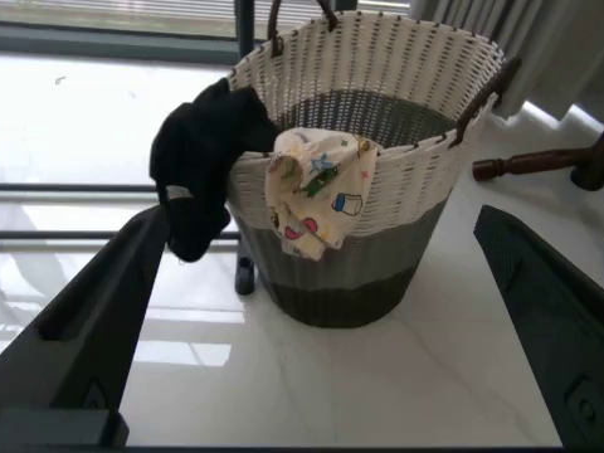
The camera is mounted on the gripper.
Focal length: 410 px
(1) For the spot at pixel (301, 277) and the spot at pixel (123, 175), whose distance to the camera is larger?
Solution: spot at pixel (123, 175)
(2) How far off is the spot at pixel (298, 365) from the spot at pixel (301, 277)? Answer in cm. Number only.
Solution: 22.9
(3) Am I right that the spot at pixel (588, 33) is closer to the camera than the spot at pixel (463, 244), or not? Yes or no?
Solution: no
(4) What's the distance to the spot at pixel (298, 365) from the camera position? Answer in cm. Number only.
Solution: 77.7
